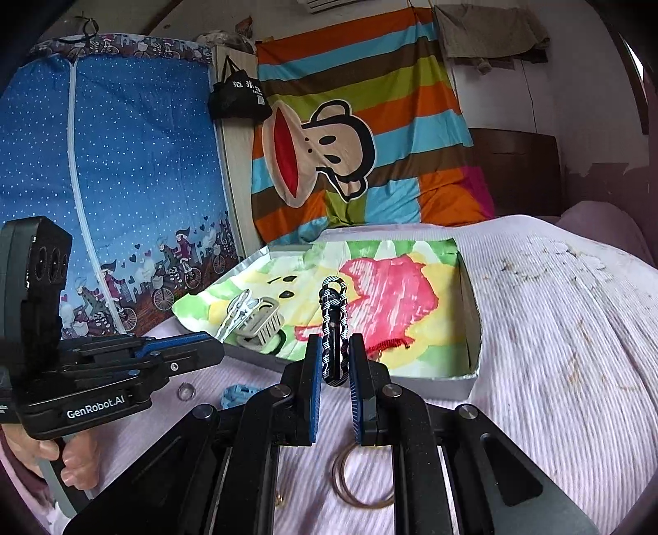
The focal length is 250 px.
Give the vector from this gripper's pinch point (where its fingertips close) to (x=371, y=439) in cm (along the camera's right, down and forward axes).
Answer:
(1.2, 1.3, -6.3)

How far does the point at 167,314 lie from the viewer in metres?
0.845

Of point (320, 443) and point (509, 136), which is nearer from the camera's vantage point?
point (320, 443)

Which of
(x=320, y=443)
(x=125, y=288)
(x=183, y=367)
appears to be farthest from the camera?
(x=125, y=288)

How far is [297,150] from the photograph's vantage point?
50.93 inches

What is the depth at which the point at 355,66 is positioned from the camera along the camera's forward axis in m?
1.174

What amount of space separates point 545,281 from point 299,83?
1.707 meters

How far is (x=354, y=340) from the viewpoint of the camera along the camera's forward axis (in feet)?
0.359

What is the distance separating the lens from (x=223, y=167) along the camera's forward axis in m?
1.165

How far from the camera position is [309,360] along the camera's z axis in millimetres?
95

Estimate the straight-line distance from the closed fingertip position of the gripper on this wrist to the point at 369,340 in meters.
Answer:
0.137

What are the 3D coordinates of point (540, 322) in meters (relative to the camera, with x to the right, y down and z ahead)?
(0.219, 0.047, 0.193)

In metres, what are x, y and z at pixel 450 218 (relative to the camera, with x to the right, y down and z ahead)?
(0.539, -0.266, 1.020)

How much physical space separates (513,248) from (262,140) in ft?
4.675

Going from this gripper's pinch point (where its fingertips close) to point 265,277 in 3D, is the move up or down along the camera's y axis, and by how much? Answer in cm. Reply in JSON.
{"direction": "up", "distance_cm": 3.6}

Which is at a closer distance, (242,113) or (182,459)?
(182,459)

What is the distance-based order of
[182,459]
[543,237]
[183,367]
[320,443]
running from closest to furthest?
[182,459] → [183,367] → [320,443] → [543,237]

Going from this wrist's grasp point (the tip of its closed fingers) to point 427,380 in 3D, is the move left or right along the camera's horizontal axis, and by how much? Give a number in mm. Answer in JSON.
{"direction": "right", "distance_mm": 71}

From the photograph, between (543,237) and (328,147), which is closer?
(543,237)

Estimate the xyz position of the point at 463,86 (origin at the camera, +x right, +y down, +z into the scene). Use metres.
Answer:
(0.831, -1.191, 1.071)

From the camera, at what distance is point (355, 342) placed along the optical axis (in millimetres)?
108

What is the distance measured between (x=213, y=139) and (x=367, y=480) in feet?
4.534

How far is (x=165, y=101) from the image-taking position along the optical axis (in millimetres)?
706

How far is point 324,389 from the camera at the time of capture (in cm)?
21.0

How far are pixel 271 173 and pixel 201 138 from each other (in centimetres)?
48.0

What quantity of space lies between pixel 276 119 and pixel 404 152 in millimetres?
777

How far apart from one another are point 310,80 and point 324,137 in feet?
1.508
